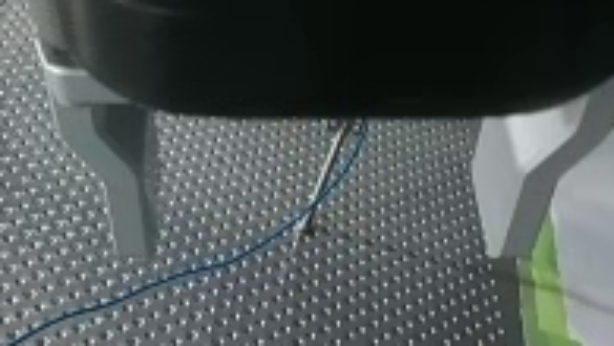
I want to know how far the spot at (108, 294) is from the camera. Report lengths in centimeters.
69.6 centimeters
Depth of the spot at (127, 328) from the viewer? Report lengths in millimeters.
674 millimeters
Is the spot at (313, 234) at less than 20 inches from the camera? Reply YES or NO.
NO
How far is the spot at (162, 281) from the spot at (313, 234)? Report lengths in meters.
0.162 meters
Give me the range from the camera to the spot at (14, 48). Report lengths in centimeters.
90.4 centimeters
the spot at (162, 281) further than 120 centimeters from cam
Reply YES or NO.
NO
